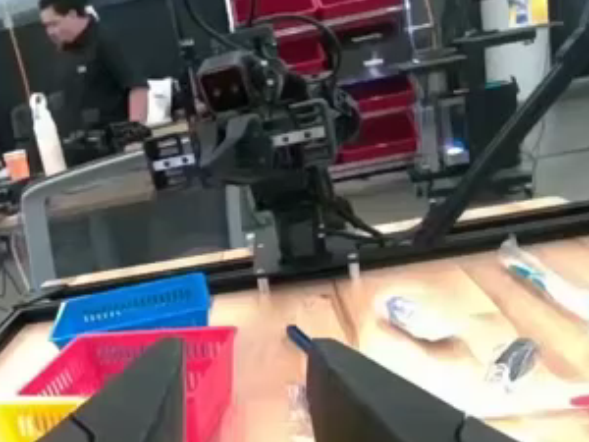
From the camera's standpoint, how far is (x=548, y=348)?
1.729ft

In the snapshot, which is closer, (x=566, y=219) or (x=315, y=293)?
(x=315, y=293)

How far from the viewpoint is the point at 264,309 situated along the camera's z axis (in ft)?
2.266

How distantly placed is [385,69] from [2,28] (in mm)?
2688

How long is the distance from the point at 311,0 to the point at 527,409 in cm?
416.5

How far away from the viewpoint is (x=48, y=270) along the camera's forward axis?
1.042 meters

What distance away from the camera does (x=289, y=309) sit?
680mm

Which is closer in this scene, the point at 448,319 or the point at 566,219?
the point at 448,319

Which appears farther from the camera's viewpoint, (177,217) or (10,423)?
(177,217)

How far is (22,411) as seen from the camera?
43.0 centimetres

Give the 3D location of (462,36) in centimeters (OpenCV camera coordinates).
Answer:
(91.2, -102.5, 381.2)

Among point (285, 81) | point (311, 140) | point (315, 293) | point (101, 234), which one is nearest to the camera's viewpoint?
point (311, 140)

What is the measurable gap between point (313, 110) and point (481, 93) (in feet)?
11.280

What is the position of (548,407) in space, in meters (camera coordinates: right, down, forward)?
(0.166, 0.124, 0.444)

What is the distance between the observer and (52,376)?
0.491 m

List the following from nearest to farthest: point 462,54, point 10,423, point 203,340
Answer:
point 10,423 < point 203,340 < point 462,54

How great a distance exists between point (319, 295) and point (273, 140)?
204 mm

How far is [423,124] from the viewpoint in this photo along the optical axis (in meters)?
4.101

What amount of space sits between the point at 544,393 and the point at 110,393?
0.440 meters

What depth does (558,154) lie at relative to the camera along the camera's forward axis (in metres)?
4.804

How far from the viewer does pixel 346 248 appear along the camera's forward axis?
2.557ft

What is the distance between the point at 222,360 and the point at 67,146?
2.241 metres

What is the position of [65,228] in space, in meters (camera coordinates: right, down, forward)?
(-0.396, 0.013, 1.056)
